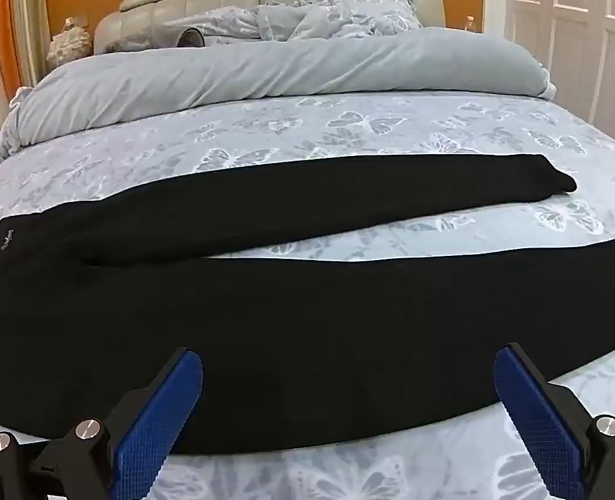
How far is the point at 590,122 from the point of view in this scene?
50.33 inches

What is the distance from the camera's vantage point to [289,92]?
0.875 metres

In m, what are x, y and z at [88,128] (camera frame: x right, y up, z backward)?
(-0.674, 0.359, -0.923)

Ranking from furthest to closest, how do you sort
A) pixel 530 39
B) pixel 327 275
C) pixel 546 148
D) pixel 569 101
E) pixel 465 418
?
1. pixel 530 39
2. pixel 569 101
3. pixel 546 148
4. pixel 327 275
5. pixel 465 418

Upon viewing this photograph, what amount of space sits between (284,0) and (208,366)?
1.786 m

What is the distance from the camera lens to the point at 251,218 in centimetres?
39.2

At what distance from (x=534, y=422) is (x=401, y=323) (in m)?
0.195

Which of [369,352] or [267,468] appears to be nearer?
[267,468]

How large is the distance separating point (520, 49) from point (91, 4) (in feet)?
7.591

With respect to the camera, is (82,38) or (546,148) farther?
(82,38)

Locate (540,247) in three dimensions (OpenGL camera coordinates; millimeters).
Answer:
(245, 2, -332)

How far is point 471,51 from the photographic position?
79.1cm

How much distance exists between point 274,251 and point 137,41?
1292 millimetres

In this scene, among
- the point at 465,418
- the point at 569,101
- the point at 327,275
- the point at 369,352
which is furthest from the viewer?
the point at 569,101

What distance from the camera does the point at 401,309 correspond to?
0.921ft

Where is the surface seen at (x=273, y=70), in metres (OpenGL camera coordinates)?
(-0.096, 0.456, -0.859)

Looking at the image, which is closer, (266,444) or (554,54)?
(266,444)

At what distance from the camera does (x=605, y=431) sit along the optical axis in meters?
0.055

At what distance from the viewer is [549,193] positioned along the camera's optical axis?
40.3 cm

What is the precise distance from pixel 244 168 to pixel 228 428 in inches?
13.99

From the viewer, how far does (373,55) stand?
82.7cm

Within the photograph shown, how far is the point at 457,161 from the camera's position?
473 mm

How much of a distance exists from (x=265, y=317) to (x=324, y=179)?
8.70 inches
